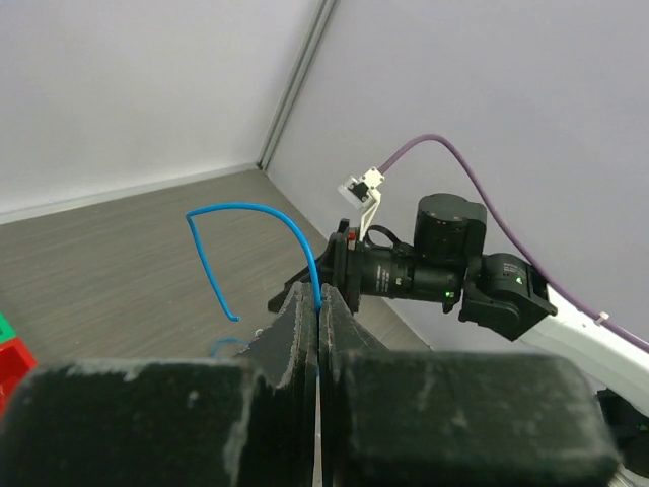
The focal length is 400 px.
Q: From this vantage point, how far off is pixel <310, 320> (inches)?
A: The depth is 4.2 in.
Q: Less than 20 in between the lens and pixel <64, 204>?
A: nope
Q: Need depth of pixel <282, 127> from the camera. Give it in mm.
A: Somewhere near 1045 mm.
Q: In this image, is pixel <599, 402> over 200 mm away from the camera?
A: yep
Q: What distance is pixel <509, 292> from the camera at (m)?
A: It's roughly 0.385 m from the lens.
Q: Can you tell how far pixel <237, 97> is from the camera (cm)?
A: Looks like 89.6 cm.
